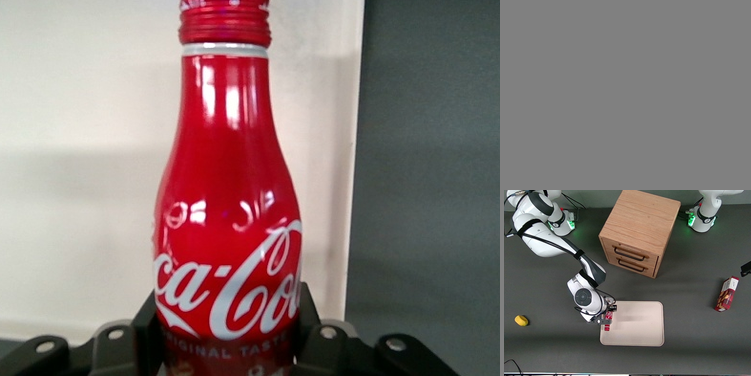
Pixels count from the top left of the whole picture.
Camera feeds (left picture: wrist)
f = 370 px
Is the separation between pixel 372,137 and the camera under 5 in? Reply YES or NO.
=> NO
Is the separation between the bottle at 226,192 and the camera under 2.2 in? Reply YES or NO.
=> NO
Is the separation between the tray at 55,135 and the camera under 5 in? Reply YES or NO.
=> NO
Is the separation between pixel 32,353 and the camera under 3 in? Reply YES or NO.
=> NO
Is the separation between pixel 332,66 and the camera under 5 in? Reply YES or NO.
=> NO
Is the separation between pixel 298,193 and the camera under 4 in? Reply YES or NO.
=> NO
